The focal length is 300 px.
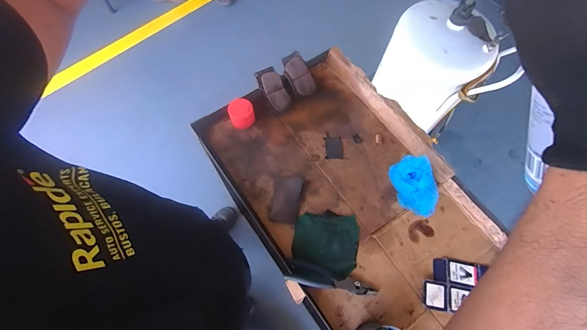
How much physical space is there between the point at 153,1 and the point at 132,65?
560 mm

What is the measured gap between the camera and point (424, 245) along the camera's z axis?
700 millimetres

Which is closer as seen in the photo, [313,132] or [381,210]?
[381,210]

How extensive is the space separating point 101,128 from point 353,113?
5.108 feet

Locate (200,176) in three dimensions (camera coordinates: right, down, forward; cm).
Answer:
(-52.5, 6.7, 170.6)

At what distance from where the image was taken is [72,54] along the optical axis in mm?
2035

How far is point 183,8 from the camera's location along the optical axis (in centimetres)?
214.2

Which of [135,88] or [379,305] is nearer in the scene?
[379,305]

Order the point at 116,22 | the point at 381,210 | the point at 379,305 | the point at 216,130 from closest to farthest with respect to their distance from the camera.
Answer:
1. the point at 379,305
2. the point at 381,210
3. the point at 216,130
4. the point at 116,22

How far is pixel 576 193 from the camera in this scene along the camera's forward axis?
0.13 metres

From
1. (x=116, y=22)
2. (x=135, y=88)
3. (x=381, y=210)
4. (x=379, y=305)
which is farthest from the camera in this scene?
(x=116, y=22)

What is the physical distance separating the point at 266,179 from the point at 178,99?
136.8cm

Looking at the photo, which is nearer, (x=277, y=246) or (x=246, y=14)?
(x=277, y=246)

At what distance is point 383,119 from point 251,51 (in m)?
1.50

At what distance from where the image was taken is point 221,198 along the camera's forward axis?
1625 mm

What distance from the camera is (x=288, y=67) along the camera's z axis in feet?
2.74

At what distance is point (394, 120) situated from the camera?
2.586 ft

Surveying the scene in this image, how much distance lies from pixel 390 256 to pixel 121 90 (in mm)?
1826

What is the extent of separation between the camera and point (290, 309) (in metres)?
1.35

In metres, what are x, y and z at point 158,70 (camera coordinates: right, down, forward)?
(-0.869, -0.606, 1.947)

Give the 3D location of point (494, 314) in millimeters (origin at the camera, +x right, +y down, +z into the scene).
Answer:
(110, 81, 165)

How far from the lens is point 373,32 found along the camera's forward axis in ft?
6.85

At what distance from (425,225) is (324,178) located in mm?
264
